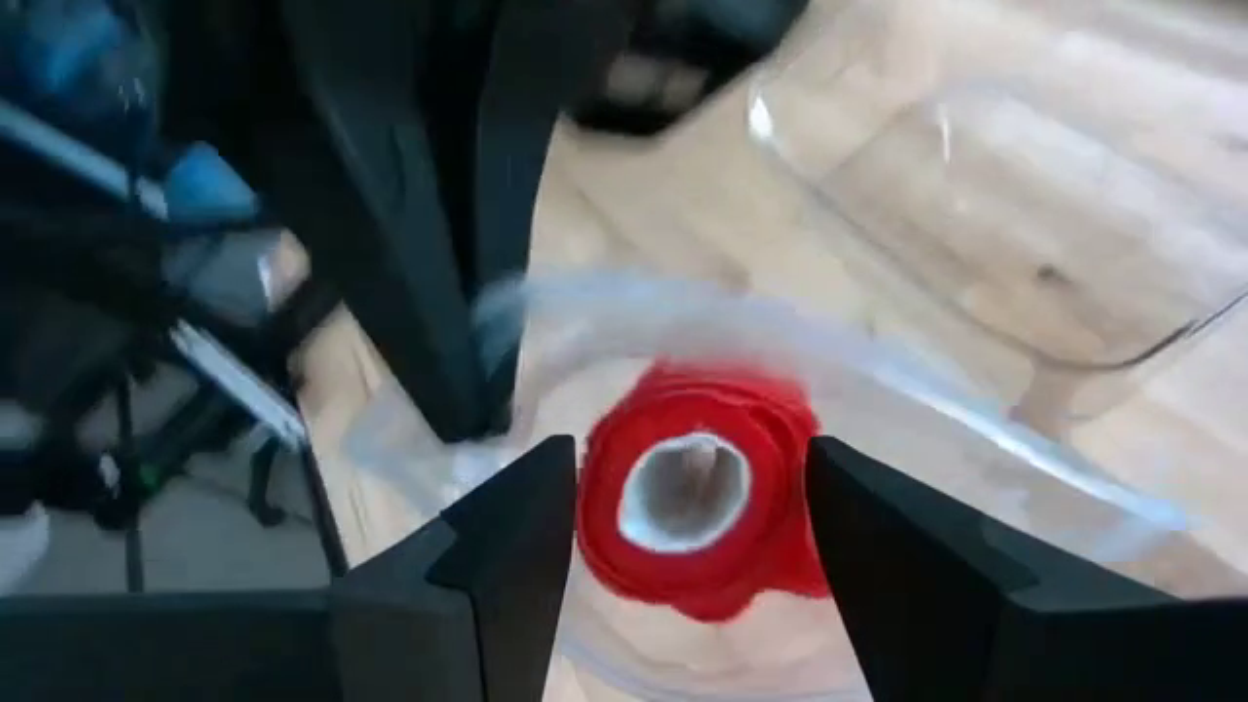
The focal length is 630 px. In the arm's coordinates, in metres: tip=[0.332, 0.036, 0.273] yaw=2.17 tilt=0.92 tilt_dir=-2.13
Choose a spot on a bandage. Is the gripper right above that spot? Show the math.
Bandage: pixel (693, 490)
Spot straight below the gripper: (697, 460)
Error right in the image ≈ 0.000 m
Error up in the image ≈ -0.006 m
Image right, in the arm's axes = (cos(yaw), sin(yaw)) = (cos(2.17), sin(2.17)) = (-0.564, 0.826)
Image up, in the arm's axes = (-sin(yaw), cos(yaw)) = (-0.826, -0.564)
Move = error right × image right + error up × image up = 0.000 × (-0.564, 0.826) + (-0.006) × (-0.826, -0.564) = (0.005, 0.003) m
Goal = tip + move = (0.332, 0.036) + (0.005, 0.003) = (0.337, 0.039) m
Distance to move = √(0.005² + 0.003²) = 0.006 m
Lined up (within 0.02 m)? 0.006 < 0.02, so yes
